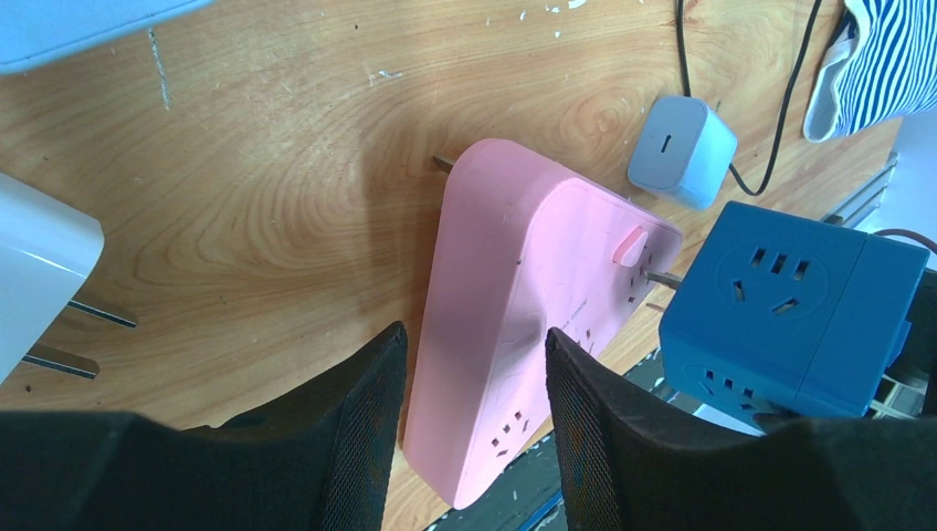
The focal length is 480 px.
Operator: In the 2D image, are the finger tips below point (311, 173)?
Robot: yes
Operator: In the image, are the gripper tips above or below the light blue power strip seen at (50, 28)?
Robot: below
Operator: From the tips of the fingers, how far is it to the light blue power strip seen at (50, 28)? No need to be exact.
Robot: approx. 11 centimetres
